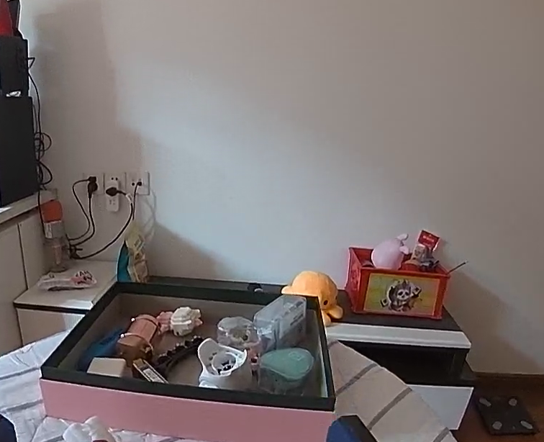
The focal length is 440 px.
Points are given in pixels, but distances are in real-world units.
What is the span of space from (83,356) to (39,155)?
1305 millimetres

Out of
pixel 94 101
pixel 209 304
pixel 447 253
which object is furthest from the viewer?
pixel 447 253

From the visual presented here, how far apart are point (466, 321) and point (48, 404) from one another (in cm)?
166.9

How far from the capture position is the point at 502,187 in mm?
1562

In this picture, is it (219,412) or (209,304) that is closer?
(219,412)

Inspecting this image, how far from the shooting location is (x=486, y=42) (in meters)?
1.461

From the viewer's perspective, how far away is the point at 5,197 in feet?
4.064

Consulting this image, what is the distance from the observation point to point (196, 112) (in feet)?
4.917

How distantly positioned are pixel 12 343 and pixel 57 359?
1044mm

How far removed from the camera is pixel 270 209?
1.568m

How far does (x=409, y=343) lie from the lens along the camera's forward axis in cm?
126.4

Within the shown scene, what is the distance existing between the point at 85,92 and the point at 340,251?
3.548ft

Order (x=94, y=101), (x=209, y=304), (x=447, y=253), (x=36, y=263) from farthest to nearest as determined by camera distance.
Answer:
(x=447, y=253), (x=94, y=101), (x=36, y=263), (x=209, y=304)

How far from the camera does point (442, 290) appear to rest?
141.1 centimetres

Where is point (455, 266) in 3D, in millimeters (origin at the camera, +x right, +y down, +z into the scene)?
(721, 145, 1621)

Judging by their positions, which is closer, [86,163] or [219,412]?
[219,412]

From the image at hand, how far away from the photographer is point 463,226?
1.589 meters

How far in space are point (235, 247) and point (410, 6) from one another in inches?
44.06

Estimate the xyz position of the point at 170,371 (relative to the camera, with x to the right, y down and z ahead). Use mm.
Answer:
(-110, 167, 465)

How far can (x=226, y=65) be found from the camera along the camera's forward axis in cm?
147.0

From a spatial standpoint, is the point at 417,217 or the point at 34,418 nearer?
the point at 34,418

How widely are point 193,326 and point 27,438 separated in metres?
0.267

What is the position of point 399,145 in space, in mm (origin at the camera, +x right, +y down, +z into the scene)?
(461, -279, 1533)
